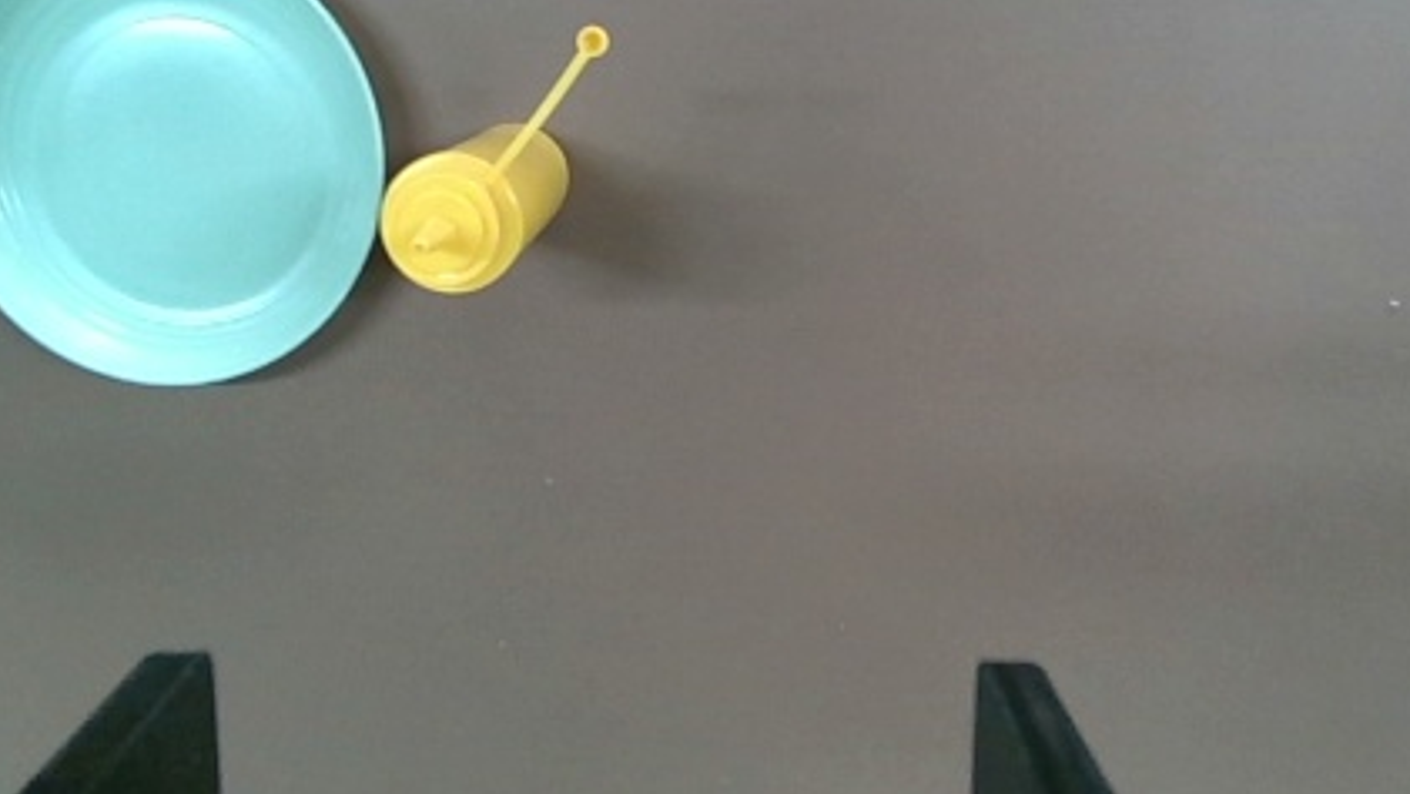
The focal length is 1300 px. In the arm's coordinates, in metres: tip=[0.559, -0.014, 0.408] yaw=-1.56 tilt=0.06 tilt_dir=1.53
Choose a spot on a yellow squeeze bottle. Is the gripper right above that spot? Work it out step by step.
Yellow squeeze bottle: at (470, 202)
Spot straight below the gripper: (711, 246)
Offset right in the picture ≈ -0.073 m
Offset up in the picture ≈ 0.036 m
Picture right, in the arm's axes = (cos(yaw), sin(yaw)) = (cos(-1.56), sin(-1.56)) = (0.011, -1.000)
Picture up, in the arm's axes = (-sin(yaw), cos(yaw)) = (1.000, 0.011)
Move = offset right × picture right + offset up × picture up = -0.073 × (0.011, -1.000) + 0.036 × (1.000, 0.011) = (0.035, 0.073) m
Goal = tip + move = (0.559, -0.014) + (0.035, 0.073) = (0.594, 0.059) m
Length of the move = √(0.035² + 0.073²) = 0.081 m
Lined up (within 0.02 m)? 0.081 ≥ 0.02, so no
